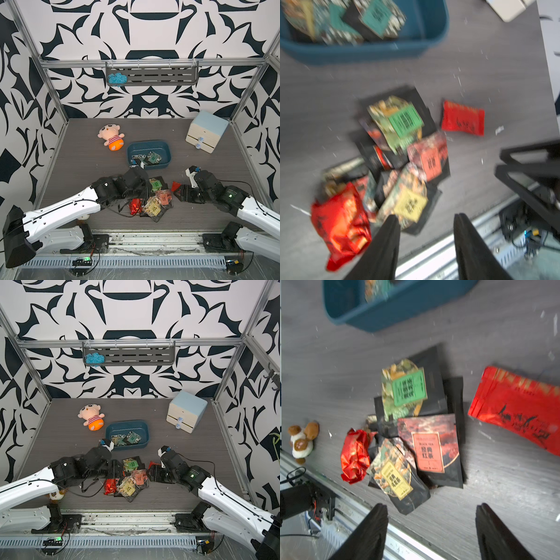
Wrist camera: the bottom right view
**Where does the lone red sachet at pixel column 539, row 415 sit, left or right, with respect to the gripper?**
Right.

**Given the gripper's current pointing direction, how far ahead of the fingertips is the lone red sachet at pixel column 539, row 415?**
2.7 inches.

